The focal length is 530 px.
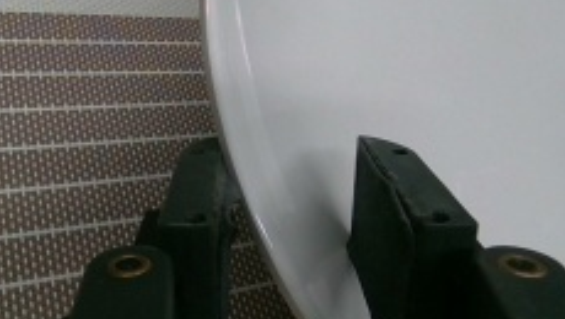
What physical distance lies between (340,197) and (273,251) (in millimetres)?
20

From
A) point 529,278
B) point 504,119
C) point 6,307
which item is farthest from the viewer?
point 504,119

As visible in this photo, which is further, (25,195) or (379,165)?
(25,195)

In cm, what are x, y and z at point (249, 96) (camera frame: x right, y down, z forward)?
(-0.6, -1.1, 9.6)

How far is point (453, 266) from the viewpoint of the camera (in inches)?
2.90

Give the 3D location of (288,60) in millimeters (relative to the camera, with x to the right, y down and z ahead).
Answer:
(1, -19, 104)

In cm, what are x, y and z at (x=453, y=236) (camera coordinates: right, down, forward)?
(2.3, 1.0, 7.2)

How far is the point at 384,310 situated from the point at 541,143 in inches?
3.68

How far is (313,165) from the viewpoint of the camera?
101mm

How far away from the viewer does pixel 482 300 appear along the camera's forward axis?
69 mm

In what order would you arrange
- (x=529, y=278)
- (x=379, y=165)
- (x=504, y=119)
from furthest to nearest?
(x=504, y=119)
(x=379, y=165)
(x=529, y=278)

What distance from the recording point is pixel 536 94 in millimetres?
159

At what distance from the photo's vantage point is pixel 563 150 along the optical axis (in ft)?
0.513

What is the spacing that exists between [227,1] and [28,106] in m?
0.085

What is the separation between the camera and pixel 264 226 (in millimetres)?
89

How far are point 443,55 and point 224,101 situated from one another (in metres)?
0.073

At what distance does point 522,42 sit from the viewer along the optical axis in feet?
0.537

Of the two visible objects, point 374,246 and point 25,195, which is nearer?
point 374,246

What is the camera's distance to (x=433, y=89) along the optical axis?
134 millimetres

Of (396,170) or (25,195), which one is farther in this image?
(25,195)

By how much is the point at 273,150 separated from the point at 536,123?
0.094m

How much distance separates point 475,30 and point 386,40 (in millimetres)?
39

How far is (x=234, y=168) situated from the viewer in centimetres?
8.9
